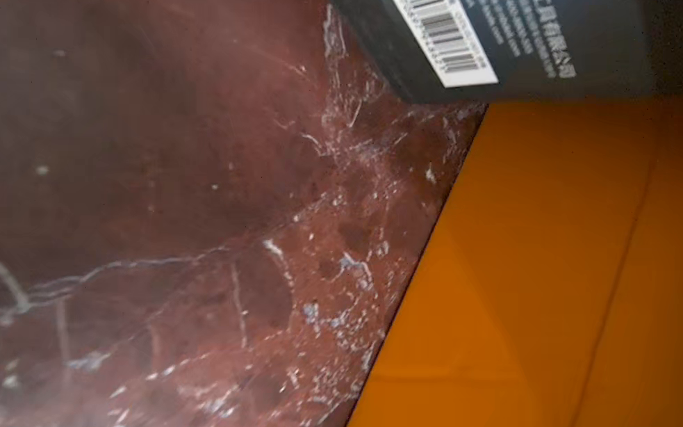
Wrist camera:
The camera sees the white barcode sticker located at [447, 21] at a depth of 0.127 m.
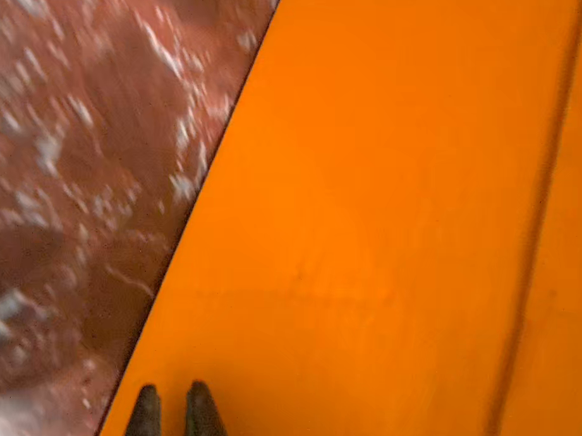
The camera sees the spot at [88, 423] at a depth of 0.107 m.
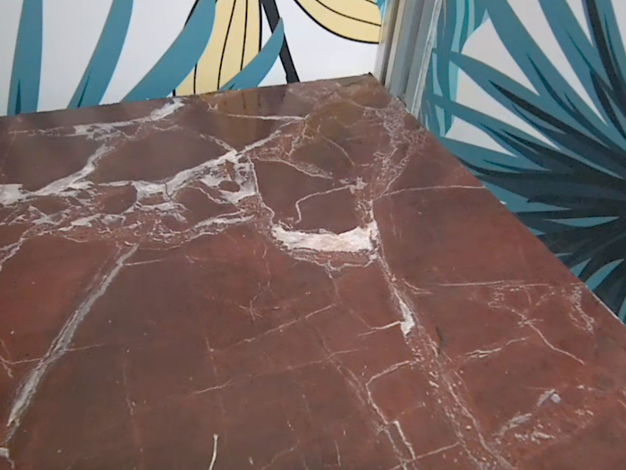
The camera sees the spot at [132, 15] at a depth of 0.407 m.
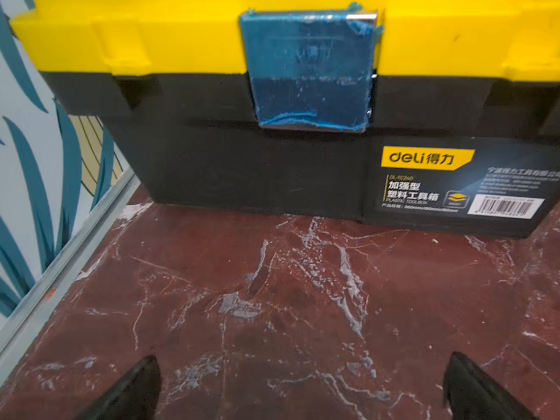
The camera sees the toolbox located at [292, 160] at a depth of 0.202 m.
